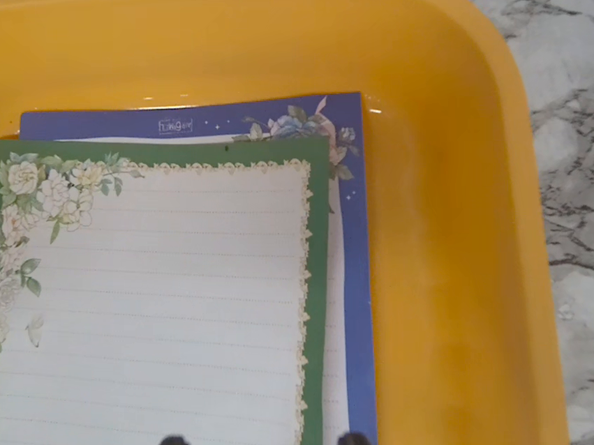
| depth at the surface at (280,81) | 21 cm |
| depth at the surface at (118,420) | 20 cm |
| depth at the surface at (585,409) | 20 cm |
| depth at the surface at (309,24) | 18 cm |
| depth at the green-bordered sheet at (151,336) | 20 cm |
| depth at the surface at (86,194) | 22 cm |
